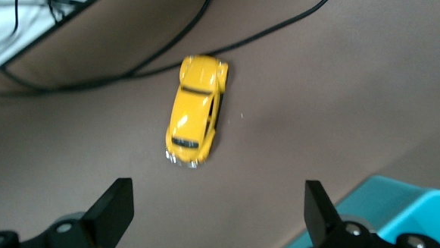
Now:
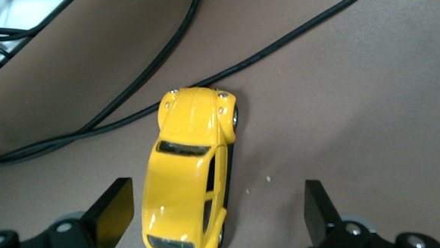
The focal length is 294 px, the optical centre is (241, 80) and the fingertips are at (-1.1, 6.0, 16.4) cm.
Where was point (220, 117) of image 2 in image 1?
[218, 76]
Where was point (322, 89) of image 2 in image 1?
[280, 66]
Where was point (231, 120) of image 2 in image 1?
[224, 79]
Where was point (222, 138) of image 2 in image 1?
[218, 89]
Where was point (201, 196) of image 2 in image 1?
[205, 118]
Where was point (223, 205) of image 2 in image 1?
[214, 126]
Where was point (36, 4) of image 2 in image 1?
out of view
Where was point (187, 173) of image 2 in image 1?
[198, 104]
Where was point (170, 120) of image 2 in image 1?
[188, 74]
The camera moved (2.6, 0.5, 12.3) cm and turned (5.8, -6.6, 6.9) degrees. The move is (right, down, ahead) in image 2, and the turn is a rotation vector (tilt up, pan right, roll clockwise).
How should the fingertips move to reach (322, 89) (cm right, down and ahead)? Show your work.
Same point in image 1: (280, 66)
Lens distortion: small
Without the rotation = (280, 66) rotated by (-5.8, 6.6, -6.9) degrees = (315, 89)
Disparity in x = 315 - 322 = -7 px, too small to triangulate
Depth by eye ≈ 19.0 cm
Right of the camera = (x - centre x) · depth / focal length = (322 - 241) · 19.0 / 294 = 5.2 cm
Down from the camera = (y - centre y) · depth / focal length = (89 - 80) · 19.0 / 294 = 0.6 cm
Offset = (right, down, depth) - fingertips = (5.2, 0.6, 19.0) - (-1.1, 6.0, 16.4) = (6.3, -5.4, 2.6) cm
Between the fingers? no
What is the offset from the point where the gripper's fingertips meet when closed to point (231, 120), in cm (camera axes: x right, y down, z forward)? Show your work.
Same point in image 1: (224, 79)
Lens distortion: small
Without the rotation = (224, 79) rotated by (-5.8, 6.6, -6.9) degrees = (260, 109)
Disparity in x = 260 - 231 = 29 px
Pixels from centre = 260 - 241 = 19 px
Depth = (focal length · move right - pixels from centre · move ahead) / disparity = (294 · 2.6 - 19 · 12.3) / 29 = (764.4 - 233.7) / 29 = 530.7 / 29 = 18.3 cm
Right of the camera = (x - centre x) · depth / focal length = (231 - 241) · 18.3 / 294 = -0.6 cm
Down from the camera = (y - centre y) · depth / focal length = (120 - 80) · 18.3 / 294 = 2.5 cm
Offset = (right, down, depth) - fingertips = (-0.6, 2.5, 18.3) - (-1.1, 6.0, 16.4) = (0.5, -3.5, 1.9) cm
Between the fingers? no
